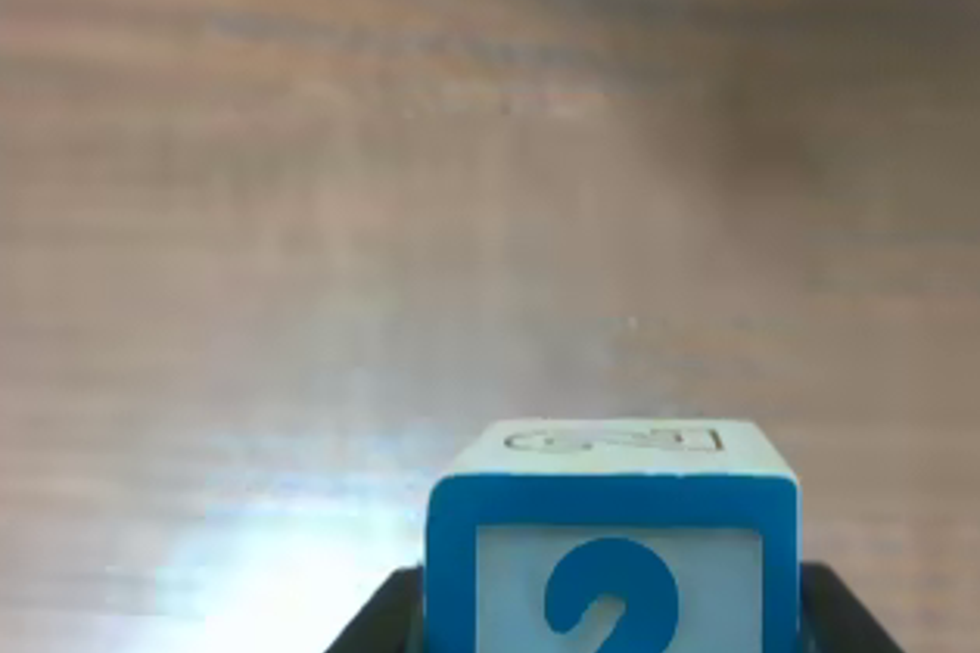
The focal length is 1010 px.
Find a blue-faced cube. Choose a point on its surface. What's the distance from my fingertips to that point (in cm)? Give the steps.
Where the fingertips would meet: pixel (592, 646), depth ≈ 9.5 cm
Blue-faced cube: pixel (614, 523), depth ≈ 8.1 cm
Ahead = object depth - fingertip depth = 8.1 - 9.5 = -1.4 cm
Right of the fingertips ≈ 0.2 cm
Down from the fingertips ≈ -1.5 cm
Distance = √(ahead² + right² + down²) = √((-1.4)² + 0.2² + (-1.5)²) = 2.1 cm
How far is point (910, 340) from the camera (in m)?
0.18
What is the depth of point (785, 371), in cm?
17.9
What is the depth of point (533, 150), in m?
0.18
